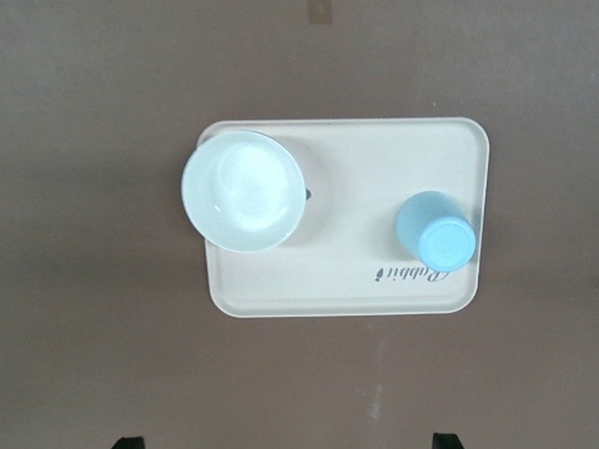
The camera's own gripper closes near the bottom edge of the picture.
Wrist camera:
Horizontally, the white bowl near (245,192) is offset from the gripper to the left.
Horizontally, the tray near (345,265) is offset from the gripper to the right.
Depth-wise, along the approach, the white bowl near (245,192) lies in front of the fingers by 0.35 m.
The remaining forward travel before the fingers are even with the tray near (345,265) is 0.39 m.
